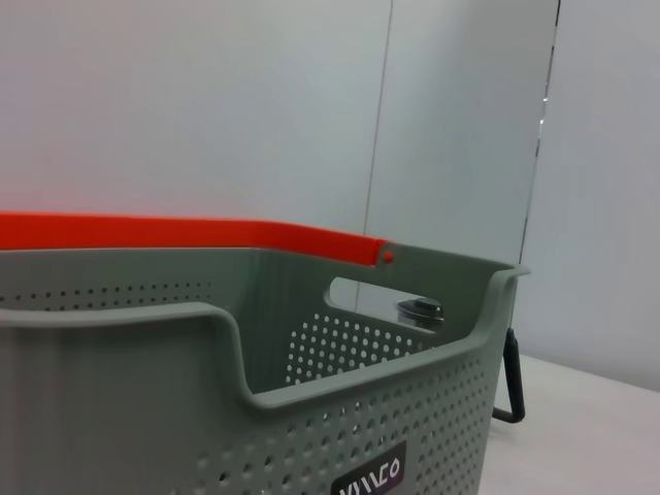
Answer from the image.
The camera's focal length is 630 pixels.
Question: How far is the bin wall at (308, 411) from me, looking through this camera?
Answer: ~0.245 m

Question: Depth estimate for the spot at pixel (105, 129), please.
Answer: ~0.454 m

Question: How much farther away does the spot at pixel (468, 133) sit than the spot at pixel (335, 387)?
Answer: ~0.595 m

